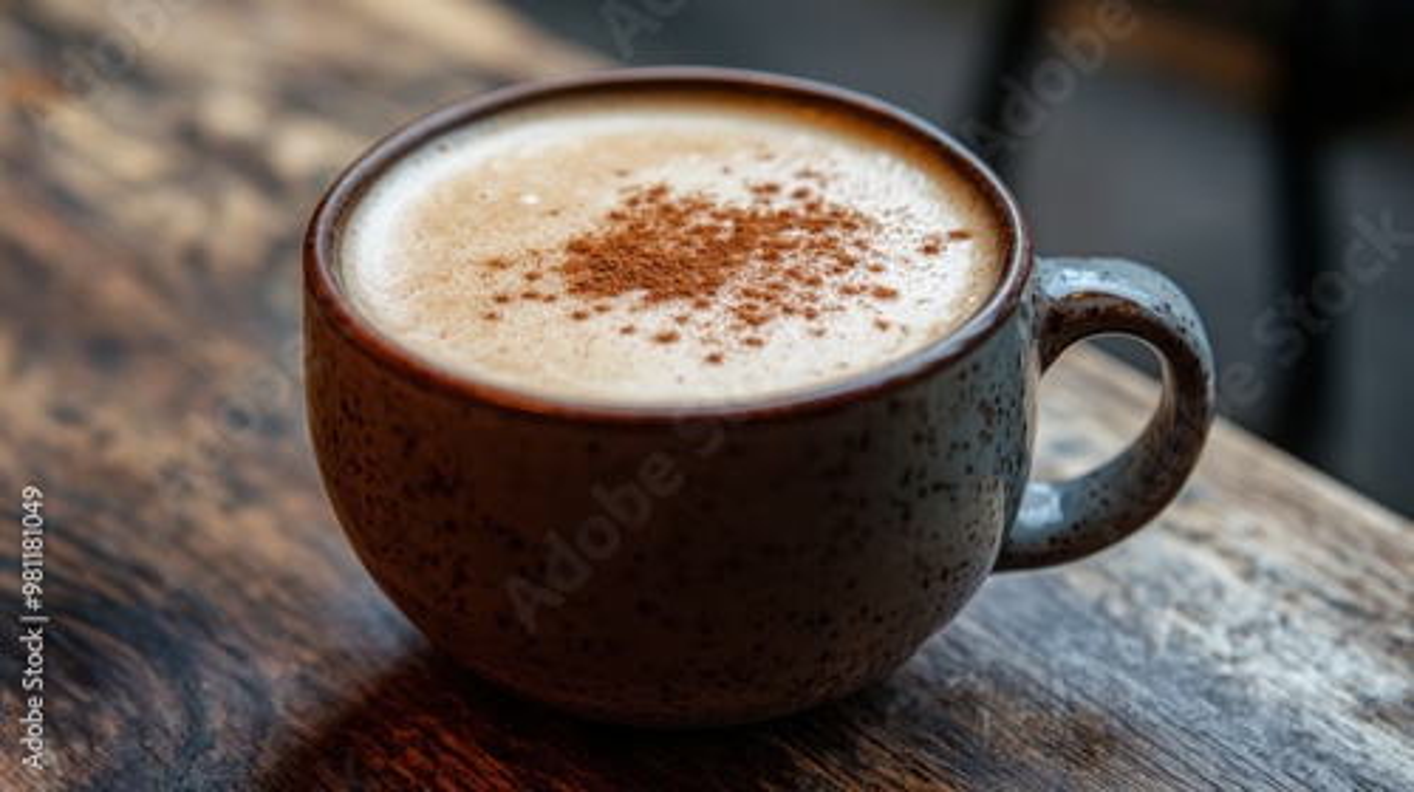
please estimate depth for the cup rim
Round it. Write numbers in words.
twenty-nine centimetres
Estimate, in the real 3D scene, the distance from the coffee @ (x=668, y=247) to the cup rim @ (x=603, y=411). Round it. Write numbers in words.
five centimetres
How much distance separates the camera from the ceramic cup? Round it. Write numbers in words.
thirty centimetres
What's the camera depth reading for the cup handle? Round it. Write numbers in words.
thirty-four centimetres
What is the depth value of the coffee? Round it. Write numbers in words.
thirty-four centimetres
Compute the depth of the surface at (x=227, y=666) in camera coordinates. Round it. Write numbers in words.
thirty-six centimetres
